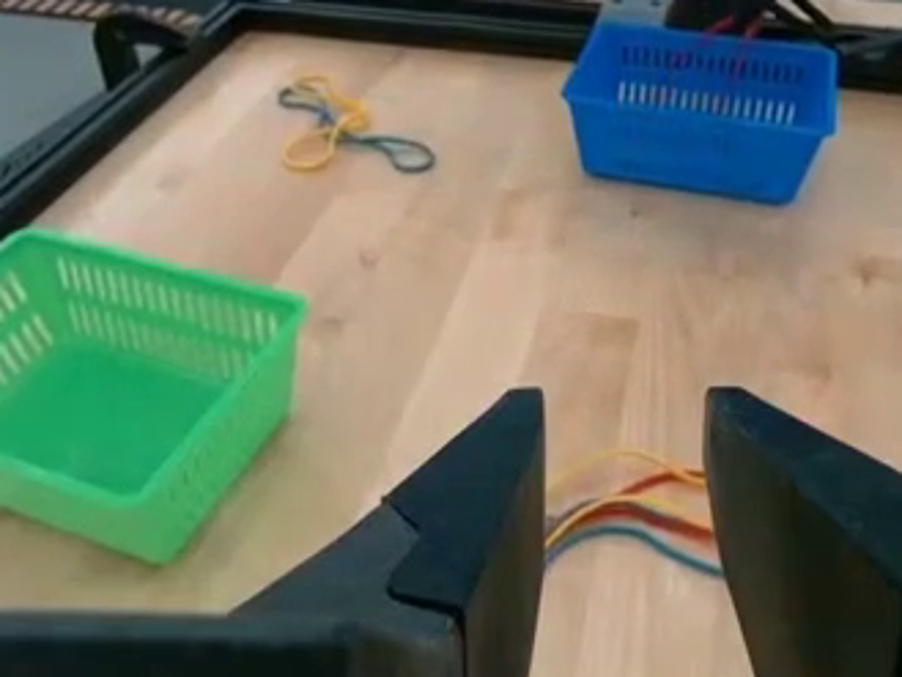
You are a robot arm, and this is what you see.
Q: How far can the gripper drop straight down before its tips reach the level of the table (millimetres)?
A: 209 millimeters
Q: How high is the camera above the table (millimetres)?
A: 293 millimeters
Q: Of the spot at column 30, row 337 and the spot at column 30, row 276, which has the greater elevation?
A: the spot at column 30, row 276
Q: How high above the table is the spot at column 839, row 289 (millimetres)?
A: 0 millimeters
